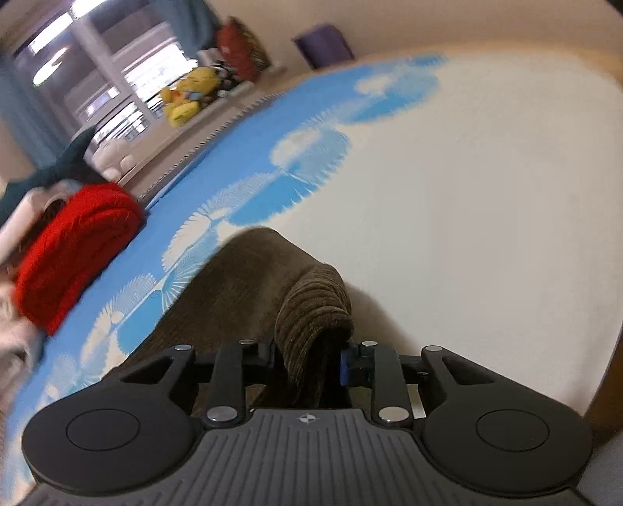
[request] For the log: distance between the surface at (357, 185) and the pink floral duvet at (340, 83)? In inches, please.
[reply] I can't find the pink floral duvet in this picture.
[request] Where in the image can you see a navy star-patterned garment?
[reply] This image doesn't seem to have a navy star-patterned garment in it.
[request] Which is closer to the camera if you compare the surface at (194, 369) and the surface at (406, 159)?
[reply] It looks like the surface at (194, 369) is nearer.
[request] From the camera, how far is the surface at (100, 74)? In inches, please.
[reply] Around 53.5 inches.
